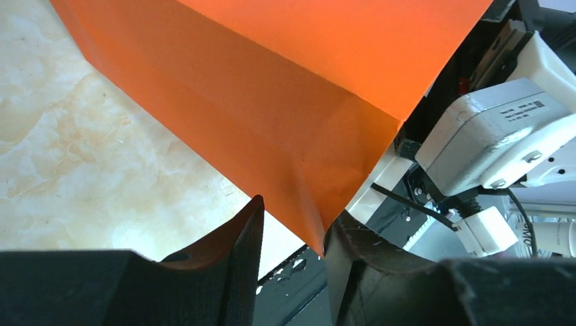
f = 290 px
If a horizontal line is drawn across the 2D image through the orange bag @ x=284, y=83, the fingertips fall below it.
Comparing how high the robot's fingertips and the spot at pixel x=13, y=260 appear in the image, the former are higher.
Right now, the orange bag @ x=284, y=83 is 7.1 cm from the gripper tips.
